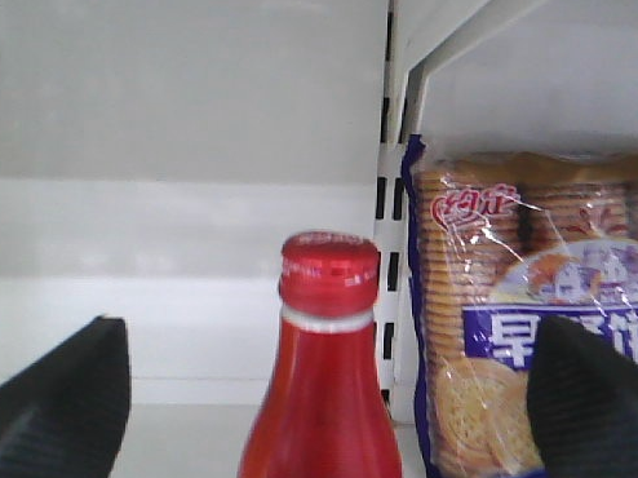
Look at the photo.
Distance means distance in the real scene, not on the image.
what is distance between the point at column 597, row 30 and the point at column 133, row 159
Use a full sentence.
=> In the real scene, the point at column 597, row 30 and the point at column 133, row 159 are separated by 28.2 centimeters, point to point.
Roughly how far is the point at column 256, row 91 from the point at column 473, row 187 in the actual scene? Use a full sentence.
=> Going straight from the point at column 256, row 91 to the point at column 473, row 187 covers 14.3 centimeters.
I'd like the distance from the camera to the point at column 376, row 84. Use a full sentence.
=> The distance from the camera to the point at column 376, row 84 is 37.9 centimeters.
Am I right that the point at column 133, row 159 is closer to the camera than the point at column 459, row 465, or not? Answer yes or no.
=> no
